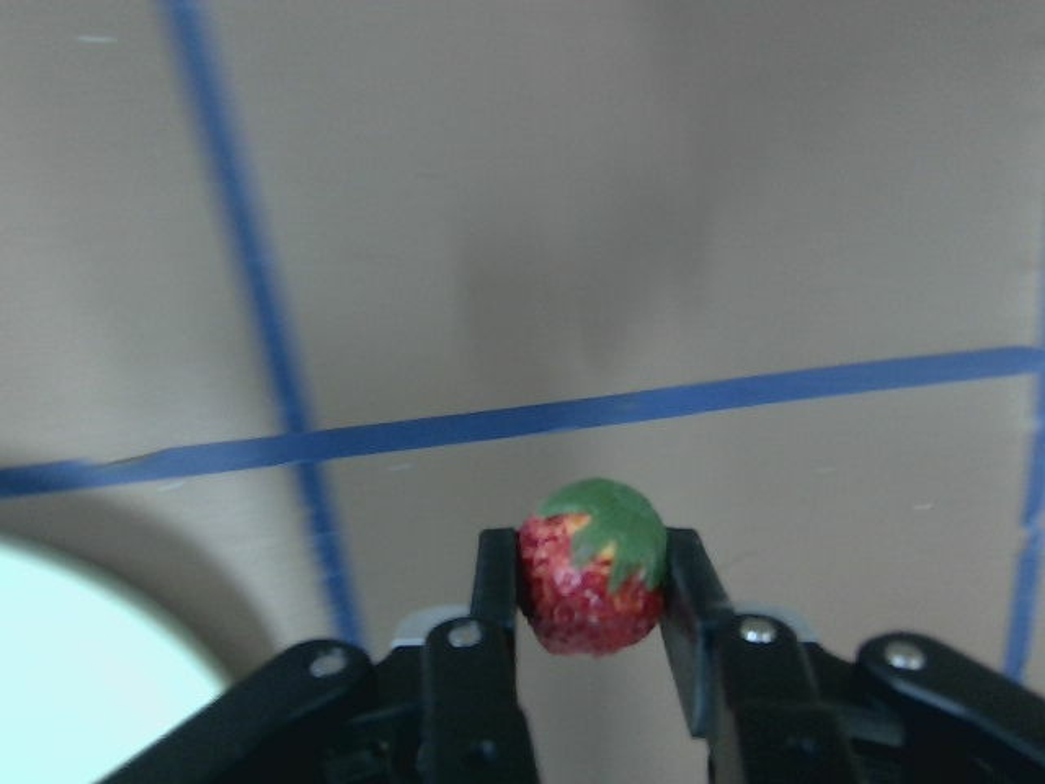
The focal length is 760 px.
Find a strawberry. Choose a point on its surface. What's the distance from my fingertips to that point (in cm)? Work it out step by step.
Where the fingertips would meet: at (590, 575), depth ≈ 15.9 cm
Strawberry: at (593, 546), depth ≈ 13.2 cm
Ahead = object depth - fingertip depth = 13.2 - 15.9 = -2.7 cm
Right of the fingertips ≈ -0.1 cm
Down from the fingertips ≈ -1.2 cm
Distance = √(ahead² + right² + down²) = √((-2.7)² + (-0.1)² + (-1.2)²) = 3.0 cm
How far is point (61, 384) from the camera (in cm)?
19.7
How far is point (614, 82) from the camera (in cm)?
19.5
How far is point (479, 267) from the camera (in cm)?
20.4
